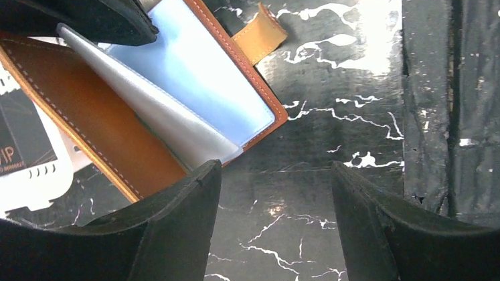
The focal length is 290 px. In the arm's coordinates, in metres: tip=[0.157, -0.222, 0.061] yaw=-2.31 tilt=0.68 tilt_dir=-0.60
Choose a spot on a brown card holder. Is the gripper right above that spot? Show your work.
Brown card holder: pixel (69, 90)
Going straight down, the gripper lands at: (282, 144)
Error right in the picture ~ -0.080 m
Error up in the picture ~ 0.040 m
Picture right, in the arm's axes = (cos(yaw), sin(yaw)) = (cos(-2.31), sin(-2.31)) = (-0.674, -0.739)
Picture up, in the arm's axes = (-sin(yaw), cos(yaw)) = (0.739, -0.674)
Move = error right * picture right + error up * picture up = -0.080 * (-0.674, -0.739) + 0.040 * (0.739, -0.674) = (0.083, 0.032) m
New position = tip + move = (0.157, -0.222) + (0.083, 0.032) = (0.240, -0.190) m
Length of the move = sqrt(0.083**2 + 0.032**2) = 0.089 m
Lined up (within 0.02 m)? 0.089 >= 0.02, so no
